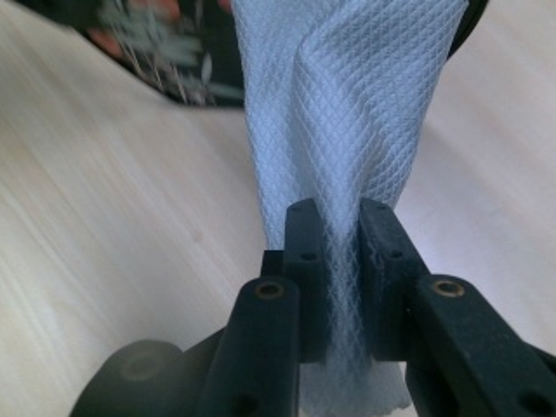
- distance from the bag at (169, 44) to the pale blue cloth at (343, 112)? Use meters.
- 0.121 m
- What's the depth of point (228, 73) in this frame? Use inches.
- 7.8 in
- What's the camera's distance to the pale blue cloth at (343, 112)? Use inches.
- 3.8 in
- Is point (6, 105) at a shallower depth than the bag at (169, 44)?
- no
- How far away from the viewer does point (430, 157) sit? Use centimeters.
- 20.6 cm
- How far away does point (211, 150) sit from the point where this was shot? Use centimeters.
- 21.8 cm
